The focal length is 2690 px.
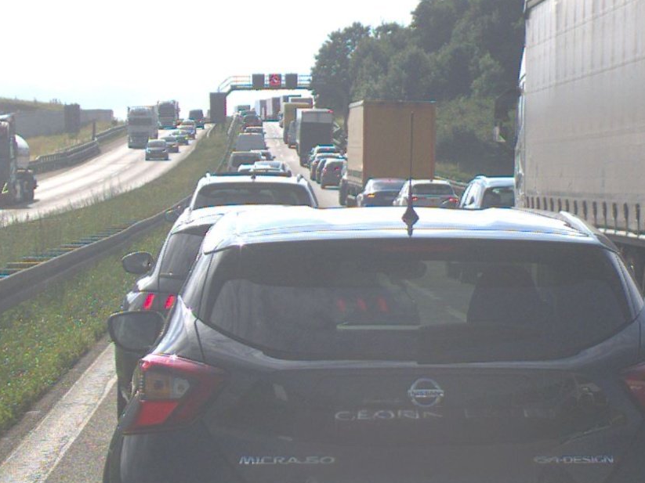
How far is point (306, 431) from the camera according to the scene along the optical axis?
7.12 meters

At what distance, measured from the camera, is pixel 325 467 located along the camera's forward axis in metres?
7.06

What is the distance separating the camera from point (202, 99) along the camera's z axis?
723cm

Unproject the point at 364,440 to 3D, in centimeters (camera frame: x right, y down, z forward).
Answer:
(11, 52, 702)

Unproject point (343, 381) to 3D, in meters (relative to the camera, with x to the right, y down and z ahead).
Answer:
(0.06, 0.37, 7.07)

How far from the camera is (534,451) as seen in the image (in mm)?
7112

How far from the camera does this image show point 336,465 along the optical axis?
6.75m

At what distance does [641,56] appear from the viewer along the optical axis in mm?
25573

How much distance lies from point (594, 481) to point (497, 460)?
0.28 metres

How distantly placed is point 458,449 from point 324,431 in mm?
359

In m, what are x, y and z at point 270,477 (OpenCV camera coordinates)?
(-0.14, 0.61, 7.01)

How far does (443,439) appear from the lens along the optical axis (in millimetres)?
7119

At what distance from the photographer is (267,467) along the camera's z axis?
7153mm

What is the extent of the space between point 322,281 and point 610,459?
901mm

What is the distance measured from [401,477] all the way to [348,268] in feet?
1.90

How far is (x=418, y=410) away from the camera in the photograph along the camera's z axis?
23.1 feet
